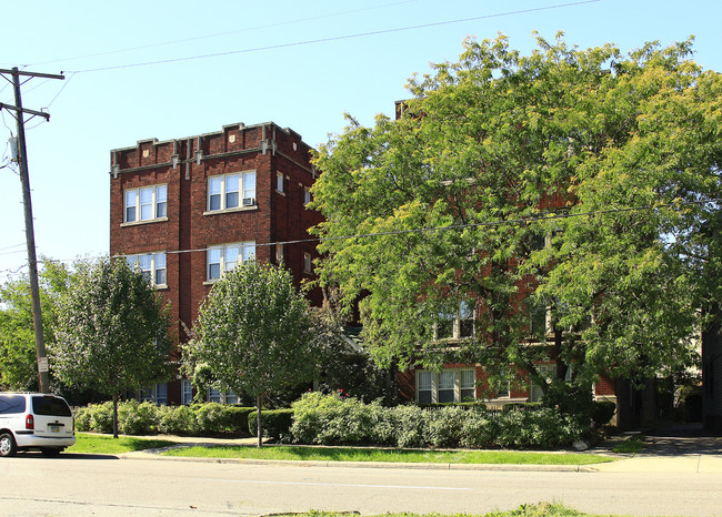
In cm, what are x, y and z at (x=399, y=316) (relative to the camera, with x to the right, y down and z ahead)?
(115, 175, 2142)

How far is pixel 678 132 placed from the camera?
18250 millimetres

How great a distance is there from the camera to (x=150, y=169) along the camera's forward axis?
3331 cm

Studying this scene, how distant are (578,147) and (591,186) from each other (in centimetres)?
268

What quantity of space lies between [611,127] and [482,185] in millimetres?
4160

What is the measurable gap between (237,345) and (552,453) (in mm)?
9476

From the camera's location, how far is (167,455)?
21344 mm

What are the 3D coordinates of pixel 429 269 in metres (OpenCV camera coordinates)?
(1.99, 0.31, 20.80)

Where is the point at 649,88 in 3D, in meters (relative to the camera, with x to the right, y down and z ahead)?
(7.99, -4.73, 19.83)

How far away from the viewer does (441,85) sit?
22.3 meters

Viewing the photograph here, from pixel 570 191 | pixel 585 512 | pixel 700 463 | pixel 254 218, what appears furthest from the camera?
pixel 254 218

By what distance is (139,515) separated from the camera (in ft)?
33.5

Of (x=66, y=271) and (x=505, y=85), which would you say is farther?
(x=66, y=271)

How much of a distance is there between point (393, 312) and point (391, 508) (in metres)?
11.1

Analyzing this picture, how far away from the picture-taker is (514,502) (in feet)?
35.2

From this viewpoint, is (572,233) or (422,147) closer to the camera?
(572,233)

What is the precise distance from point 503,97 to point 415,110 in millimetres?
2883

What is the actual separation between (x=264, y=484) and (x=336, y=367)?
13121 mm

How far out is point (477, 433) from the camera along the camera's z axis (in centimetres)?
2053

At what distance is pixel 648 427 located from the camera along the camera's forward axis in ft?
103

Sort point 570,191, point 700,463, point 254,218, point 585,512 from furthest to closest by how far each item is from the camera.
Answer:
1. point 254,218
2. point 570,191
3. point 700,463
4. point 585,512

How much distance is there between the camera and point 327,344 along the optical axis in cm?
2683

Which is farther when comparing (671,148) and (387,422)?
(387,422)
